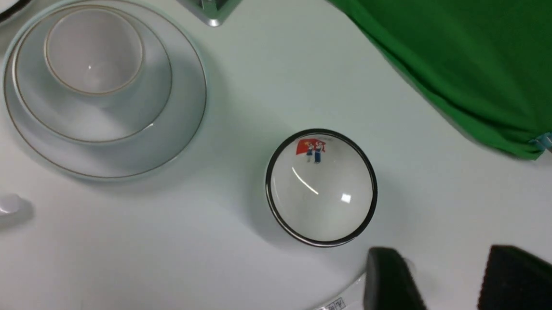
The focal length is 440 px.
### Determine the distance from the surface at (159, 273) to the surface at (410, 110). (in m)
~0.334 m

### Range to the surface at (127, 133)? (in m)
~0.415 m

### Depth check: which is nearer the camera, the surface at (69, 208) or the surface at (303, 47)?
the surface at (69, 208)

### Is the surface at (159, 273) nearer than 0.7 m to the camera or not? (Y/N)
Y

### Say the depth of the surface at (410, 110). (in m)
~0.519 m

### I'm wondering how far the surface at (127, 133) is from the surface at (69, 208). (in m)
~0.085 m

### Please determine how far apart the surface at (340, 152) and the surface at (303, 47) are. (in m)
~0.140 m

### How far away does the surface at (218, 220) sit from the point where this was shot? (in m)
~0.431 m

